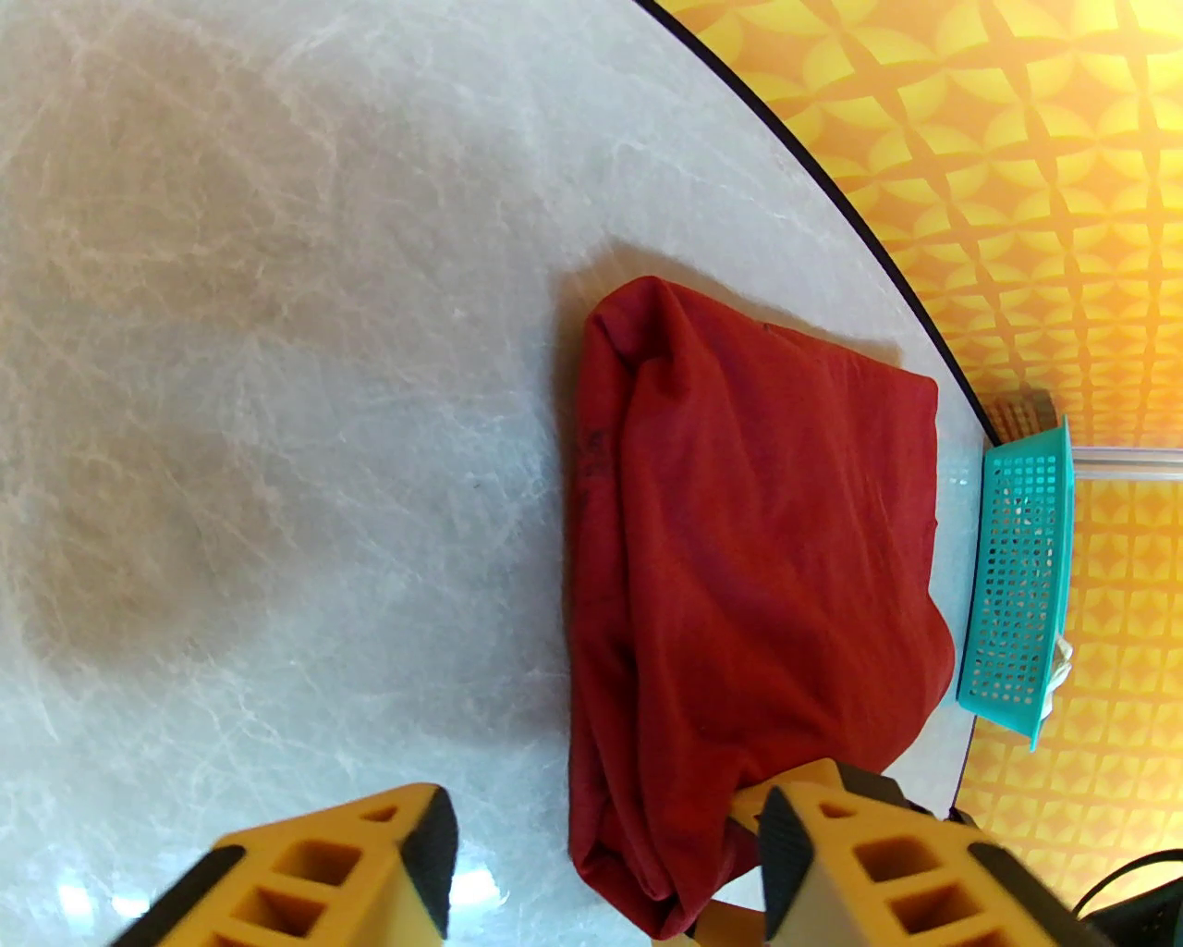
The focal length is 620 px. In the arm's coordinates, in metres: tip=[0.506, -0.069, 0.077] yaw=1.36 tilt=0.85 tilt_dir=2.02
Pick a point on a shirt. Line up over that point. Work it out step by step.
Shirt: pixel (758, 556)
Going straight down, the gripper lands at: (384, 686)
Error right in the picture ≈ 0.118 m
Error up in the picture ≈ 0.025 m
Picture right, in the arm's axes = (cos(yaw), sin(yaw)) = (cos(1.36), sin(1.36)) = (0.209, 0.978)
Picture up, in the arm's axes = (-sin(yaw), cos(yaw)) = (-0.978, 0.209)
Move = error right * picture right + error up * picture up = 0.118 * (0.209, 0.978) + 0.025 * (-0.978, 0.209) = (0.000, 0.121) m
New position = tip + move = (0.506, -0.069) + (0.000, 0.121) = (0.506, 0.052) m
Distance to move = sqrt(0.000^2 + 0.121^2) = 0.121 m
Lined up before moving (within 0.02 m)? 0.121 >= 0.02, so no
